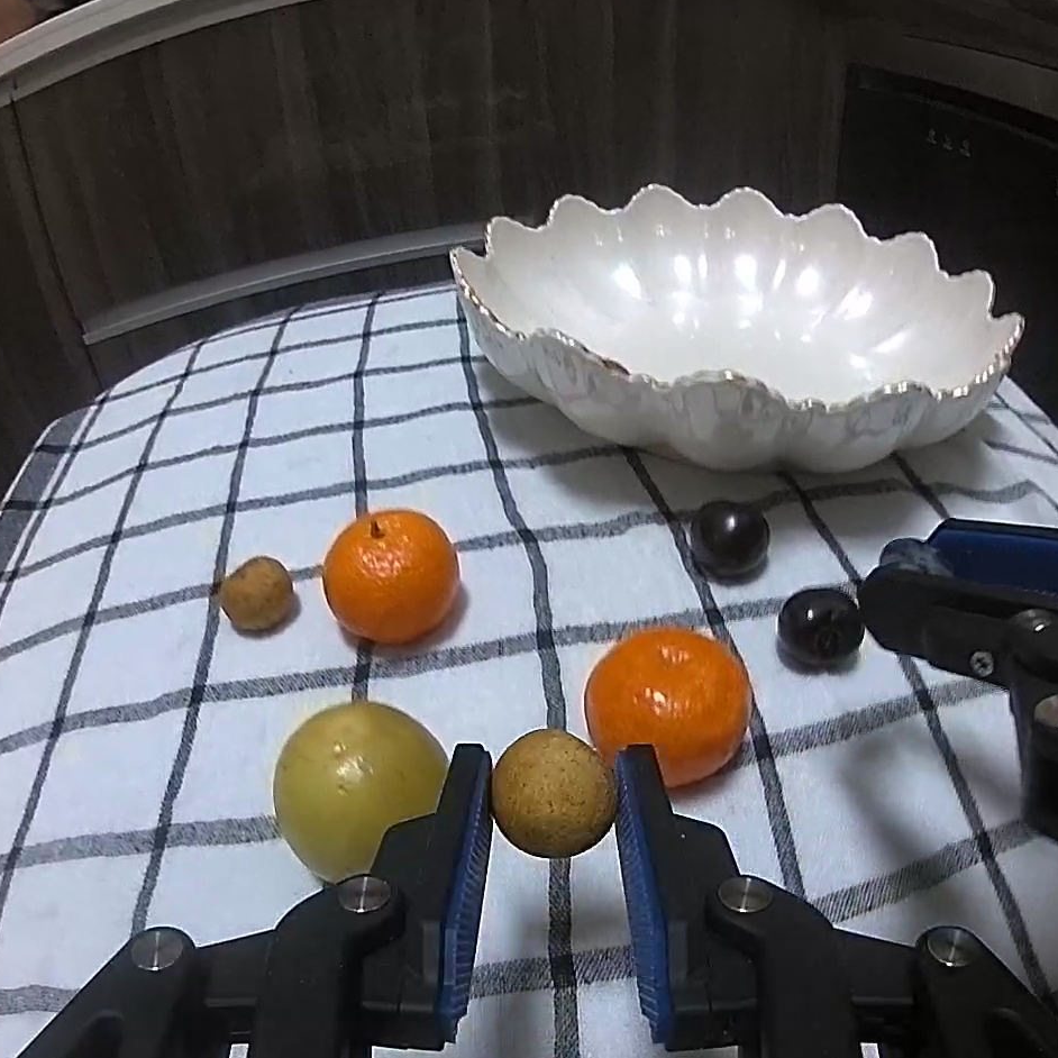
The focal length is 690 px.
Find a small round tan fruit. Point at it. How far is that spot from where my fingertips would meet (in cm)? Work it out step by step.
Where the fingertips would meet: pixel (550, 771), depth: about 13.1 cm
Small round tan fruit: pixel (550, 781), depth: about 10.7 cm
Ahead = object depth - fingertip depth = 10.7 - 13.1 = -2.4 cm
Right of the fingertips: about 0.0 cm
Down from the fingertips: about -0.5 cm
Distance = sqrt(ahead^2 + right^2 + down^2) = sqrt((-2.4)^2 + 0.0^2 + (-0.5)^2) = 2.5 cm
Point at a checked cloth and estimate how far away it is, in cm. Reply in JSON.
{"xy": [96, 736], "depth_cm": 20.1}
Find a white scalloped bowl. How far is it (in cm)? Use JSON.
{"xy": [731, 335], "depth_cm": 37.2}
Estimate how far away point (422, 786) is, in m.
0.15
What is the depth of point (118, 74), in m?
0.47
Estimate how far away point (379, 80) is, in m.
0.58
